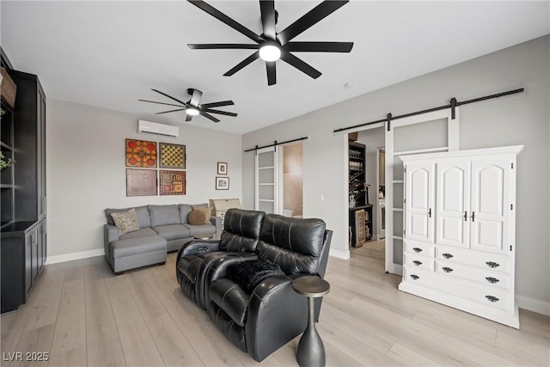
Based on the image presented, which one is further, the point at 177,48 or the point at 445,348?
the point at 177,48

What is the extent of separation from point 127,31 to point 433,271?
4301 millimetres

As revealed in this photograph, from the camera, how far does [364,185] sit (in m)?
5.61

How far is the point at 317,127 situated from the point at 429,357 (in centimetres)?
383

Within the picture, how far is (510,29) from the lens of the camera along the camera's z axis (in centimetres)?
224

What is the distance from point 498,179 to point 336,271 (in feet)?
7.71

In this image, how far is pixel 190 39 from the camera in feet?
7.90

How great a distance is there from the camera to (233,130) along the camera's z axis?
20.6 feet

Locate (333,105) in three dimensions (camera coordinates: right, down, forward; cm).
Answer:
(113, -150, 431)

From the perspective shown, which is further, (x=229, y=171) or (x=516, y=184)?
(x=229, y=171)

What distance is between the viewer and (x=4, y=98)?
102 inches

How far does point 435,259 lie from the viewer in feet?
8.84

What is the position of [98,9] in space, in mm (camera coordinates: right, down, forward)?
(-1557, -1538, 1976)

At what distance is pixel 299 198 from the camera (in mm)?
6398

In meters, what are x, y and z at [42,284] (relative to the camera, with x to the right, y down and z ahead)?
(-3.21, 1.39, 3.09)

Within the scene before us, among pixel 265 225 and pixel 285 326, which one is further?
pixel 265 225

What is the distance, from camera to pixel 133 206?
190 inches

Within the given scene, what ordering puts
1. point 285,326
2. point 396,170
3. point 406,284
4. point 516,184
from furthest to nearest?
point 396,170, point 406,284, point 516,184, point 285,326

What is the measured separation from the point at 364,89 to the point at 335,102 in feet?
2.19

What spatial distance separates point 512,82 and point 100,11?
14.1 ft

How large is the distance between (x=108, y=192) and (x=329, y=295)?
458 cm

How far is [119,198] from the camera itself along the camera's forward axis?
4.68 metres

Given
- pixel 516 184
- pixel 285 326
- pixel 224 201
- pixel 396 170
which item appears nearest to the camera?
pixel 285 326
